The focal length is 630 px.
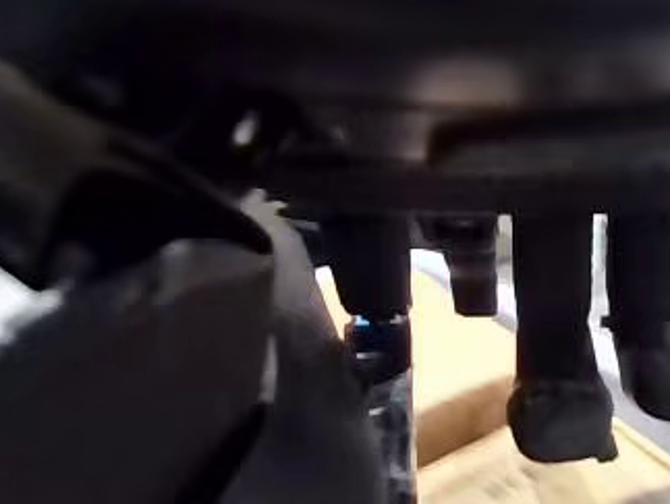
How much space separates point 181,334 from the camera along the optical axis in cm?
5.9

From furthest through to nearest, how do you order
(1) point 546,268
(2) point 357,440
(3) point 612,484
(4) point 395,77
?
(3) point 612,484 > (1) point 546,268 > (2) point 357,440 > (4) point 395,77

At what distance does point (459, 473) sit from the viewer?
0.220 metres

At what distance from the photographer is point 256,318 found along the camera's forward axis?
6.7 centimetres

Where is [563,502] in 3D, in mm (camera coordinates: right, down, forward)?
(77, 85, 193)

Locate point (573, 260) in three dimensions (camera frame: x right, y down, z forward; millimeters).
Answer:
(44, 1, 110)

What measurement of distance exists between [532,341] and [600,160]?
0.209 feet

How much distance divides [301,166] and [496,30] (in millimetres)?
27

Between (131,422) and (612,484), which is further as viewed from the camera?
(612,484)

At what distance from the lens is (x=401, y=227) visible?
0.121 m

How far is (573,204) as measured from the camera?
71mm

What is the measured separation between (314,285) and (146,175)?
33 millimetres

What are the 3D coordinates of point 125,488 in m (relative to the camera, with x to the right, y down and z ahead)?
(-0.018, 0.021, 0.057)

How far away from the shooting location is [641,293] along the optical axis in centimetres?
11.0

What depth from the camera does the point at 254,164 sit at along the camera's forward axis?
67 mm

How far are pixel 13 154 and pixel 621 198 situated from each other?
0.193ft

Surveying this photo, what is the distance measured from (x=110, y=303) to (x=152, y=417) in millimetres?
11

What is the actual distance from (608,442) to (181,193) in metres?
0.095

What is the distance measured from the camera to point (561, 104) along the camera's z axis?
0.173 ft

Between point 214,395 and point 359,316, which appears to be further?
point 359,316

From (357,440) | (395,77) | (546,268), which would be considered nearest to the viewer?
(395,77)

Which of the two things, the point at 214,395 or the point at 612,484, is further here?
the point at 612,484

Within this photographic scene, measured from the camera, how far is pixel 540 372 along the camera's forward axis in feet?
0.383
